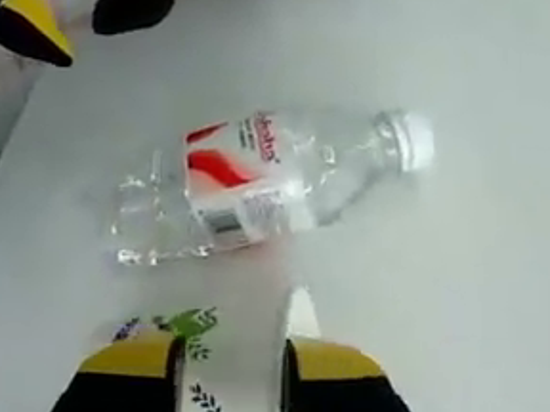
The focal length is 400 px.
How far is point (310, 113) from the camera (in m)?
0.189
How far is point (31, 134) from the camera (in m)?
0.339
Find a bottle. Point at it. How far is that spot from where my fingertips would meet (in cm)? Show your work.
Where the fingertips would meet: at (259, 327), depth ~ 12.8 cm
Bottle: at (260, 176), depth ~ 16.7 cm
Forward = object depth - fingertip depth = 16.7 - 12.8 = 3.9 cm
Right of the fingertips ~ 0.3 cm
Down from the fingertips ~ -5.0 cm
Total distance = sqrt(forward**2 + right**2 + down**2) = sqrt(3.9**2 + 0.3**2 + (-5.0)**2) = 6.3 cm
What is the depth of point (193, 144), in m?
0.185
